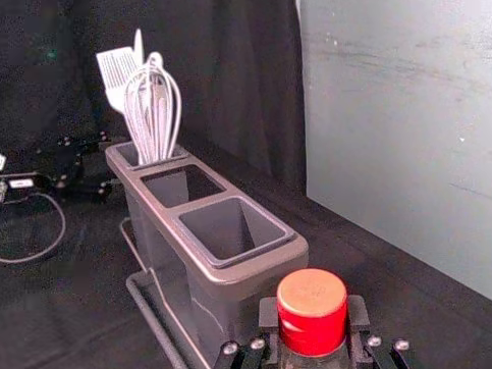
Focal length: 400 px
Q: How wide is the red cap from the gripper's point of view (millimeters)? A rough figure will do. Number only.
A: 24
